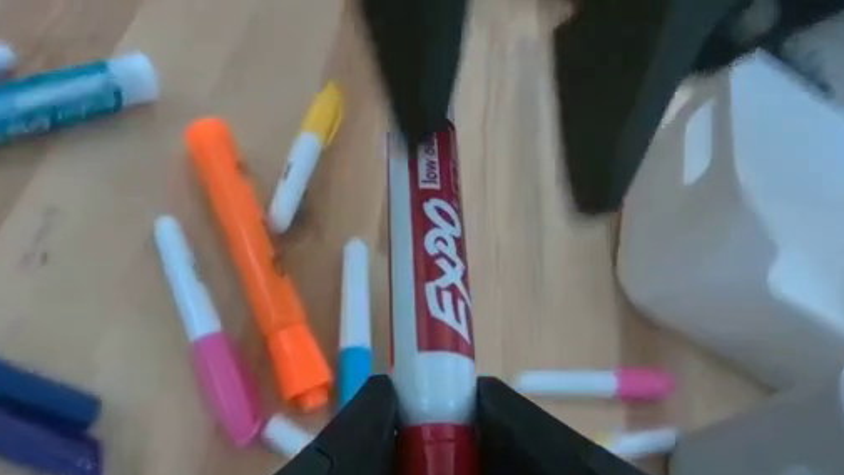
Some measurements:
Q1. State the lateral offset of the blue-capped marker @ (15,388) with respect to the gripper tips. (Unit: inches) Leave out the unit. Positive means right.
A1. -4.5

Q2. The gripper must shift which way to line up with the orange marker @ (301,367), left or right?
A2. left

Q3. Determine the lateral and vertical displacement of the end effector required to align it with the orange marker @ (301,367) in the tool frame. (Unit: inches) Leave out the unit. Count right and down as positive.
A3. [-1.5, 1.1]

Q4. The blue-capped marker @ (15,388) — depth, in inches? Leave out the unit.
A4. 6.0

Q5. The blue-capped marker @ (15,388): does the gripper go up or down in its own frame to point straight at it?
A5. down

